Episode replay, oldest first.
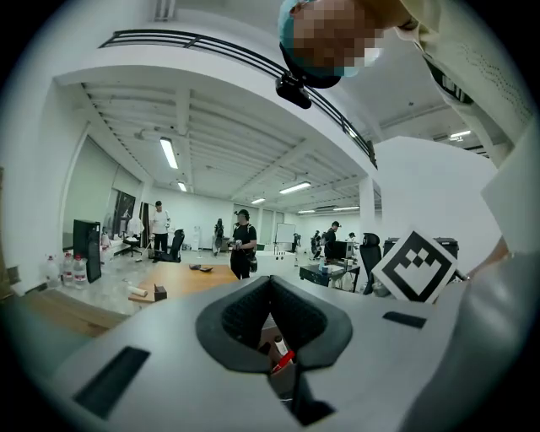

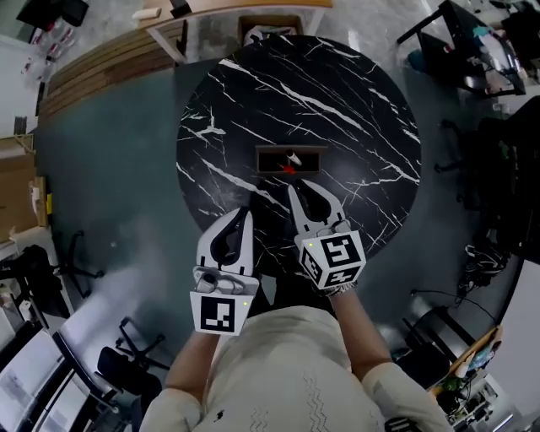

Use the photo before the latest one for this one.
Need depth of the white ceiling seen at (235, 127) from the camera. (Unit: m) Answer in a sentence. The range from the camera to the white ceiling seen at (235, 127) is 1.85 metres.
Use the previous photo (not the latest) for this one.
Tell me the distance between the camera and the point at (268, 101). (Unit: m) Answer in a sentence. The point at (268, 101) is at a depth of 1.13 metres.
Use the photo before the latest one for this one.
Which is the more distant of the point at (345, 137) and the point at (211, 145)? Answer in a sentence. Of the point at (345, 137) and the point at (211, 145), the one with the larger depth is the point at (211, 145).
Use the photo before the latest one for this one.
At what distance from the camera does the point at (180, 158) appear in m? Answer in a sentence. The point at (180, 158) has a depth from the camera of 2.77 metres.
